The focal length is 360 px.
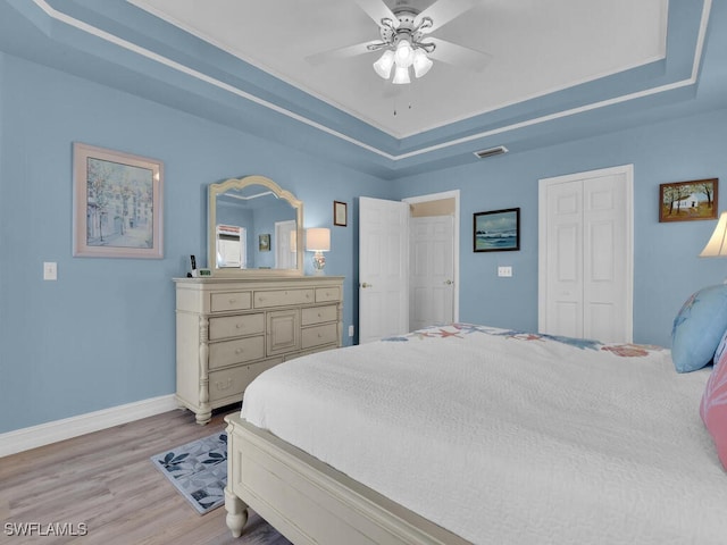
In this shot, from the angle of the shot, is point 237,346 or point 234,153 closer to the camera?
point 237,346

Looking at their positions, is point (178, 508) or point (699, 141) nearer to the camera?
point (178, 508)

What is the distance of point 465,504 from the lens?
89cm

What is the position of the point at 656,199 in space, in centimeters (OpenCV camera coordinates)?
(260, -65, 321)

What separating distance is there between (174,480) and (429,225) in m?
4.64

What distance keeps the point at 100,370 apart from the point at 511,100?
4139 millimetres

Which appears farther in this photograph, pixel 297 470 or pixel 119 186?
pixel 119 186

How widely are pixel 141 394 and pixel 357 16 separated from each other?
10.2ft

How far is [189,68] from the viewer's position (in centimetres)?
260

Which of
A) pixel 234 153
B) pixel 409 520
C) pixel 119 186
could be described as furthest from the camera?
pixel 234 153

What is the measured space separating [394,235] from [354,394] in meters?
3.79

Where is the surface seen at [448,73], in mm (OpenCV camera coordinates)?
(693, -1632, 2953)

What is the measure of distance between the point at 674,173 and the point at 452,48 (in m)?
2.44

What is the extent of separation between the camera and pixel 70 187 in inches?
96.5

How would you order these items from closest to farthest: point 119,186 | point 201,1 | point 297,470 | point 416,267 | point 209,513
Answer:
1. point 297,470
2. point 209,513
3. point 201,1
4. point 119,186
5. point 416,267

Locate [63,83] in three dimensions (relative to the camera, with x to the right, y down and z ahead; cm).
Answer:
(-201, -127, 242)

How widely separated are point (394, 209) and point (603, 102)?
2505 mm

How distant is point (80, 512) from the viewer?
1.70 meters

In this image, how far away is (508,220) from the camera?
407 centimetres

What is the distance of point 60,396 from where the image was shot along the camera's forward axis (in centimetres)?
241

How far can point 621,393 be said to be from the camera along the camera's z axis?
1219mm

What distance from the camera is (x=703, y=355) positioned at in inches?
53.9

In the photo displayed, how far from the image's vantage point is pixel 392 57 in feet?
7.31
